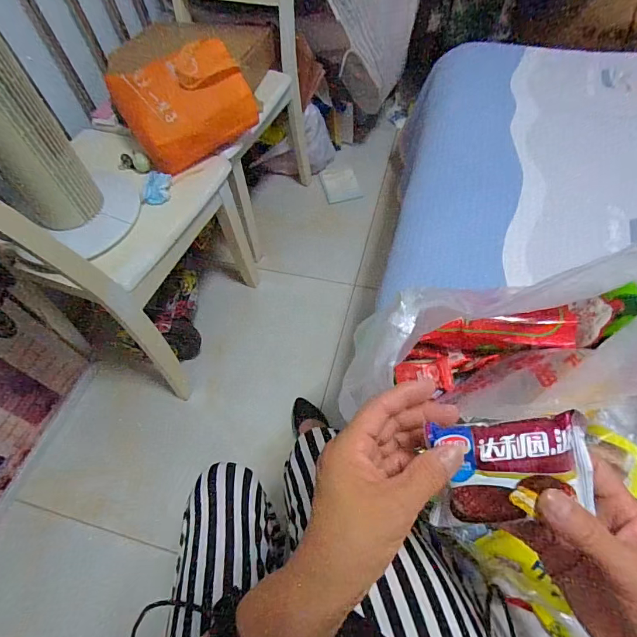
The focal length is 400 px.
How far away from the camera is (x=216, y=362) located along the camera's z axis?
1134 mm

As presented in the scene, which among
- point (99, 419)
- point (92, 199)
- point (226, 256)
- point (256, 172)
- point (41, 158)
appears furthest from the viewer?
point (256, 172)

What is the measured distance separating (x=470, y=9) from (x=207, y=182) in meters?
0.994

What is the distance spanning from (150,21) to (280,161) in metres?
0.540

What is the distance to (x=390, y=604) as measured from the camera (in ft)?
1.238

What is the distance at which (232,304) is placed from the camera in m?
1.189

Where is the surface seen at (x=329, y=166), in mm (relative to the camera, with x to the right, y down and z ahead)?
(39, -543, 1441)

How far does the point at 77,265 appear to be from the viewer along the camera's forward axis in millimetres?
658

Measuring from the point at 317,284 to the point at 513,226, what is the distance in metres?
0.698

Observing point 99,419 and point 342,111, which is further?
point 342,111

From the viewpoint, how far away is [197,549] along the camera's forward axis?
46.8 cm

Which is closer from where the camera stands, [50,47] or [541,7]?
[50,47]

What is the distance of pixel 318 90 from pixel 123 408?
111.3 cm

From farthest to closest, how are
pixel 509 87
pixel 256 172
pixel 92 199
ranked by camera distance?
pixel 256 172 > pixel 509 87 > pixel 92 199

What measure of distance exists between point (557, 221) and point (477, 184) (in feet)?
0.545

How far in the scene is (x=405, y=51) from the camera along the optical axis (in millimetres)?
1290

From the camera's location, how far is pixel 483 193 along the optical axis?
784 mm

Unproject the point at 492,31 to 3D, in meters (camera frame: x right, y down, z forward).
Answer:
(0.520, -0.860, 1.209)

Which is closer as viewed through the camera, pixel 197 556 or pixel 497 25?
pixel 197 556

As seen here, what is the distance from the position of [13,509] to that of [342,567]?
1.055m

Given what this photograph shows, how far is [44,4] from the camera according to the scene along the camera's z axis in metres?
0.917

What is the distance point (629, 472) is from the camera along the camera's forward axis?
0.443 m

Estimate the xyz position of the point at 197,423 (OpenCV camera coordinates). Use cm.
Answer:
(-31.9, 27.7, 106.8)
